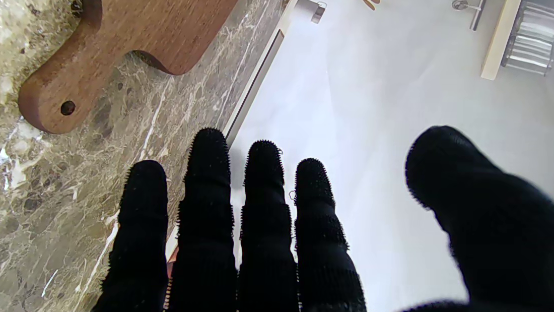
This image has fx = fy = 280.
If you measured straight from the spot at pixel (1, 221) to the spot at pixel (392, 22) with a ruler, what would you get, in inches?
about 29 inches
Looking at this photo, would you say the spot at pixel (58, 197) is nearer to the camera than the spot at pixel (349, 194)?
yes
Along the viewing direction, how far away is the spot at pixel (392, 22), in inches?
about 25 inches
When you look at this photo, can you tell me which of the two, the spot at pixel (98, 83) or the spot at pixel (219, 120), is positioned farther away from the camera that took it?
the spot at pixel (219, 120)
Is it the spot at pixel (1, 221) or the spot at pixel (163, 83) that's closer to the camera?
the spot at pixel (1, 221)
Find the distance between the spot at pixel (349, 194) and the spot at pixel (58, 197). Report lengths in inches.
about 19 inches
